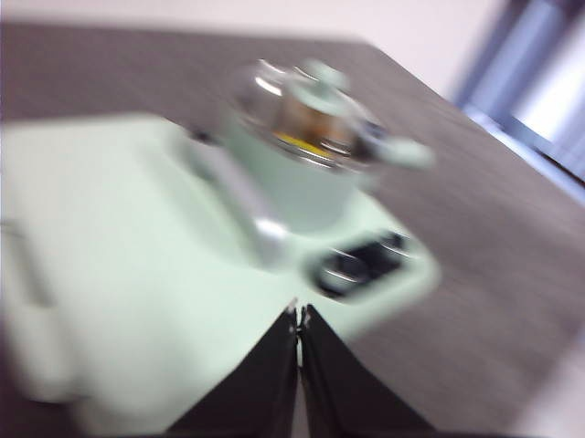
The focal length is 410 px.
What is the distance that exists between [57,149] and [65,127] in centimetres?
3.1

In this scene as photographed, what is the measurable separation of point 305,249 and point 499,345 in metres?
0.25

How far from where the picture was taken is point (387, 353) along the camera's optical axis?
406 mm

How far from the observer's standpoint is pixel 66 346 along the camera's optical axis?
9.44 inches

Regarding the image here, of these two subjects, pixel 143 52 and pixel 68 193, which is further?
pixel 143 52

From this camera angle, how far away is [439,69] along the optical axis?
1.42 metres

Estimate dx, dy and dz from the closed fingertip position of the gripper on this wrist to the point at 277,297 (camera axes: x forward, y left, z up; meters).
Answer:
(0.181, 0.017, -0.028)

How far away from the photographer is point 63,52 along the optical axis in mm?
583

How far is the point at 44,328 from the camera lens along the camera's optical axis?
245 mm

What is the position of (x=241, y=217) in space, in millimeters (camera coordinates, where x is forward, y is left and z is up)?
(316, 44, 1)

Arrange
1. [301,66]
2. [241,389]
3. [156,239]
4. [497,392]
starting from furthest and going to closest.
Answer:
[301,66]
[497,392]
[156,239]
[241,389]

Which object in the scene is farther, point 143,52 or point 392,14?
point 392,14

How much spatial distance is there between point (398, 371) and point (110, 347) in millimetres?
265

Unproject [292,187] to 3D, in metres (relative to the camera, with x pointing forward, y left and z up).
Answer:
(0.366, 0.006, 0.028)

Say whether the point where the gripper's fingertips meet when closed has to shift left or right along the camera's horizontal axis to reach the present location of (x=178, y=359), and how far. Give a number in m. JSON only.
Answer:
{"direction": "left", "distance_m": 0.073}

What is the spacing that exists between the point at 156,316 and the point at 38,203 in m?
0.12

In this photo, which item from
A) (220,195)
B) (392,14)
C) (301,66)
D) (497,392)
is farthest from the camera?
(392,14)

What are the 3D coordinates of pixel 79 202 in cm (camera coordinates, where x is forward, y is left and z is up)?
(30.3, 16.0, 1.3)

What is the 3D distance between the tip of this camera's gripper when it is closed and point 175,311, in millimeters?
170

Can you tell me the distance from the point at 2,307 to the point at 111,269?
64 millimetres

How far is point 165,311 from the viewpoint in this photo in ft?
0.88

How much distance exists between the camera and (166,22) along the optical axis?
0.75 metres

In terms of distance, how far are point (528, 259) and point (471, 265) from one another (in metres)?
0.12

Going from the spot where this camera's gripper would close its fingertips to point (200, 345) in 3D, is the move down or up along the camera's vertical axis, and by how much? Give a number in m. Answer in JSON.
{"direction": "down", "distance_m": 0.049}

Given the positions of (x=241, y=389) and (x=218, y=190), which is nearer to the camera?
(x=241, y=389)

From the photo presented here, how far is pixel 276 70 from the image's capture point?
16.92 inches

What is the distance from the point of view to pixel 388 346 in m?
0.41
